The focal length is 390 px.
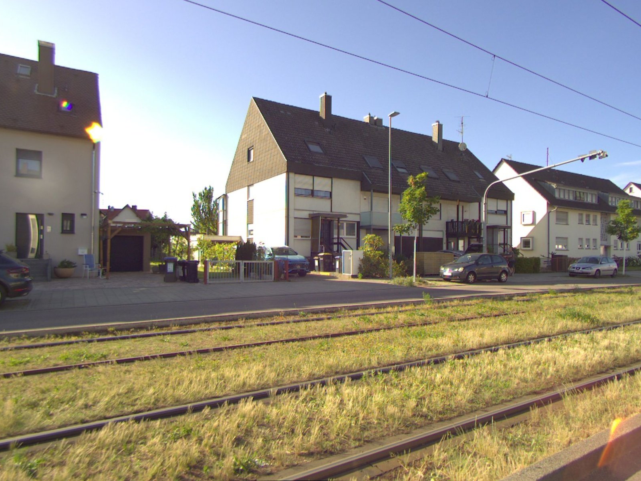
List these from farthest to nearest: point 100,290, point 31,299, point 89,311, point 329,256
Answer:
point 329,256, point 100,290, point 31,299, point 89,311

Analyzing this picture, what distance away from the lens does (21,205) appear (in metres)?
17.3

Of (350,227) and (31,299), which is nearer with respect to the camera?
(31,299)

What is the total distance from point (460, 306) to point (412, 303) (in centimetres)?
128

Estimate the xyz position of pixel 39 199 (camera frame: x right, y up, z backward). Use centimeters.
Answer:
(-1311, 184, -1776)

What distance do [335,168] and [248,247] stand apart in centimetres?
942

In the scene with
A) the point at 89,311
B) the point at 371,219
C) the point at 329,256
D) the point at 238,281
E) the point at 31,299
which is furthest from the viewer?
the point at 371,219

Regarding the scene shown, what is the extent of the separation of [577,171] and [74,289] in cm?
6000

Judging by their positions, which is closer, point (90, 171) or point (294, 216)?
point (90, 171)

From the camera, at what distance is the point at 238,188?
104 ft

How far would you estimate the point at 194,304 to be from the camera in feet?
34.4

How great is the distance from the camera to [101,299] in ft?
36.9

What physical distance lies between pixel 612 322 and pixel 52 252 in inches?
822

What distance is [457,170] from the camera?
36052mm

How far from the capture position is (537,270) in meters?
28.4

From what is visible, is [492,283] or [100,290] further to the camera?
[492,283]

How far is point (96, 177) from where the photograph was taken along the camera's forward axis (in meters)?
19.1

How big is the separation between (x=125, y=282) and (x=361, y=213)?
17.3 metres

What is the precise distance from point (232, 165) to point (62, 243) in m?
16.6

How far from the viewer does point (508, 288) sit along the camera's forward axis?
607 inches

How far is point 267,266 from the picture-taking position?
19.4 m

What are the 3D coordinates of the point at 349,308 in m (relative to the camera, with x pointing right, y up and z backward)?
(0.70, -1.61, -9.71)

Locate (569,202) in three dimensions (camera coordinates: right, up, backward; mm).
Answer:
(26276, 3888, -43238)
